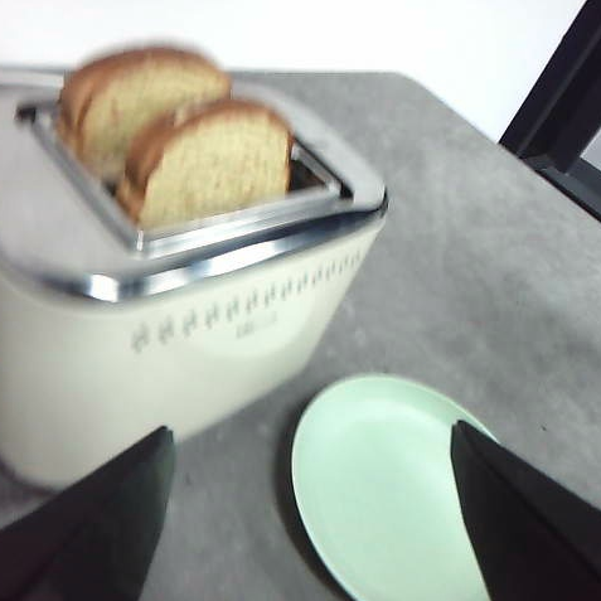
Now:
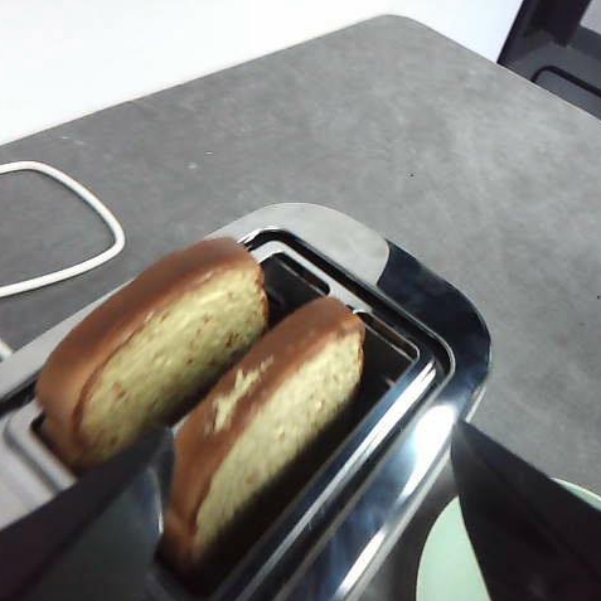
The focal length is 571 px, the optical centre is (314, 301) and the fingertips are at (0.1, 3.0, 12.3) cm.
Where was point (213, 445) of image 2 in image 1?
[168, 130]
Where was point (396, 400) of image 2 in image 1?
[306, 196]
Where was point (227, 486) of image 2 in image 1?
[172, 180]
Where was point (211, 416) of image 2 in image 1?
[171, 117]
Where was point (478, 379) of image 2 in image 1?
[370, 209]
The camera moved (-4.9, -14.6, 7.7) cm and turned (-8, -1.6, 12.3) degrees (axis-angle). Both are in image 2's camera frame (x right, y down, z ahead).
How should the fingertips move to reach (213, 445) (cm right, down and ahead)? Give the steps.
Same point in image 1: (168, 130)
Lens distortion: small
Without the rotation = (168, 130) rotated by (8, 1.6, -12.3) degrees = (135, 77)
Shift in y = 77 - 445 = -368 px
Pixels from centre = 77 - 301 = -224 px
Depth = (focal length * move down - pixels from centre * move ahead) / shift = (571 * (-14.6) - (-224) * 7.7) / (-368) = (-8336.6 - (-1724.8)) / (-368) = -6611.8 / (-368) = 18.0 cm
Right of the camera = (x - centre x) * depth / focal length = (213 - 314) * 18.0 / 571 = -3.2 cm
Down from the camera = (y - centre y) * depth / focal length = (445 - 301) * 18.0 / 571 = 4.5 cm
Offset = (right, down, depth) - fingertips = (-3.2, 4.5, 18.0) - (0.1, 3.0, 12.3) = (-3.3, 1.5, 5.7) cm
Between the fingers? no
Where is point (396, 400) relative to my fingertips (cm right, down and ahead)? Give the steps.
Same point in image 1: (306, 196)
Lens distortion: small
Without the rotation = (306, 196) rotated by (8, 1.6, -12.3) degrees = (290, 114)
Shift in y = 114 - 400 = -286 px
Pixels from centre = 114 - 301 = -187 px
Depth = (focal length * move down - pixels from centre * move ahead) / shift = (571 * (-14.6) - (-187) * 7.7) / (-286) = (-8336.6 - (-1439.9)) / (-286) = -6896.7 / (-286) = 24.1 cm
Right of the camera = (x - centre x) * depth / focal length = (396 - 314) * 24.1 / 571 = 3.5 cm
Down from the camera = (y - centre y) * depth / focal length = (400 - 301) * 24.1 / 571 = 4.2 cm
Offset = (right, down, depth) - fingertips = (3.5, 4.2, 24.1) - (0.1, 3.0, 12.3) = (3.4, 1.2, 11.8) cm
Between the fingers? no
